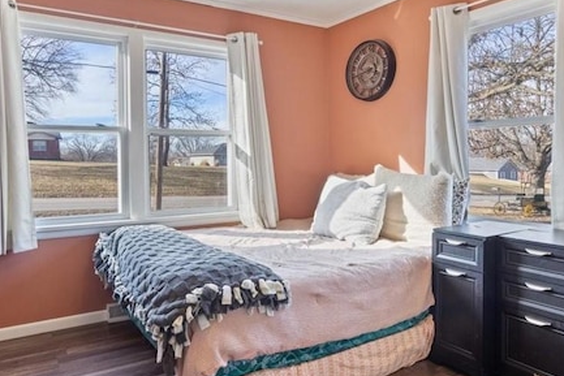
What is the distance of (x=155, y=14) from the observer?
3189 millimetres

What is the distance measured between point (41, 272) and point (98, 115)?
121cm

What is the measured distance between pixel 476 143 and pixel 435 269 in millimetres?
1066

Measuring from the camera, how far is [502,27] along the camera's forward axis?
2956mm

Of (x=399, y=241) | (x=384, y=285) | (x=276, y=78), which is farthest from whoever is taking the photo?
(x=276, y=78)

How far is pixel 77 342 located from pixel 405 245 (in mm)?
2250

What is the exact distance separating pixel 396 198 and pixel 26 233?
253cm

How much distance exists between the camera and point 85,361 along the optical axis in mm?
2482

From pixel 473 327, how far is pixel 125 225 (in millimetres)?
2363

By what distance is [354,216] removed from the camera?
9.96 feet

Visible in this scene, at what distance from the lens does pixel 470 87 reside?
3145mm

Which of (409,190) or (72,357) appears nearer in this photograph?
(72,357)

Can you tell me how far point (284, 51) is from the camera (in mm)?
3914

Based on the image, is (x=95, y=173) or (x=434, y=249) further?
(x=95, y=173)

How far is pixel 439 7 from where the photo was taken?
3081 mm

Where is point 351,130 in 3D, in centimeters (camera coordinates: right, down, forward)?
(64, -54, 399)

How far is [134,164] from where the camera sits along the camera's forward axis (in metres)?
3.17

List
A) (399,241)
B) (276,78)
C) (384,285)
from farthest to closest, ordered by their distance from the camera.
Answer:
(276,78) > (399,241) > (384,285)

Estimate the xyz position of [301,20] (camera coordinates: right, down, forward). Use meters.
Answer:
(0.18, -1.61, 3.98)

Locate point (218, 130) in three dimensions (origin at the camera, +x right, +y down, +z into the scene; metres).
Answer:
(-0.57, -0.51, 3.63)

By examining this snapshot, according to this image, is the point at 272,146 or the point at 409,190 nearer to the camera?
the point at 409,190

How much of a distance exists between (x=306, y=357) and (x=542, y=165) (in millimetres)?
1943

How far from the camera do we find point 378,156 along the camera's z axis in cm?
373
